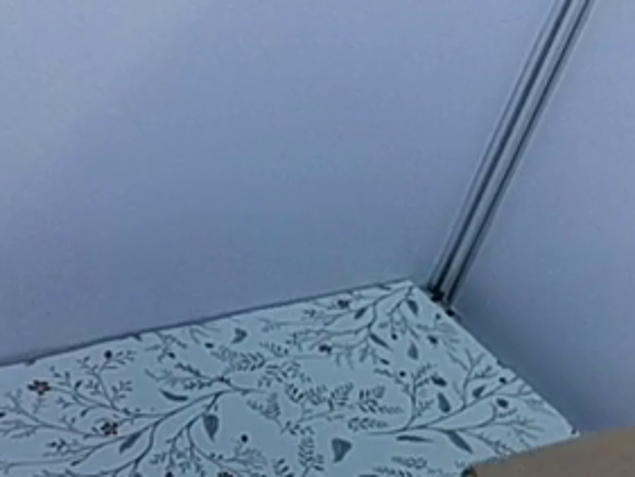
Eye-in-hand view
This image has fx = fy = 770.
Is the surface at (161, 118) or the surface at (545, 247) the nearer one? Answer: Should be the surface at (161, 118).
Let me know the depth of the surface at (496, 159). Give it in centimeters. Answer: 91.0 centimetres from the camera.
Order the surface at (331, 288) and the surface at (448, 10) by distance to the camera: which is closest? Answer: Closer: the surface at (448, 10)
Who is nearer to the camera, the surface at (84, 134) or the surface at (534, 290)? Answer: The surface at (84, 134) is closest.
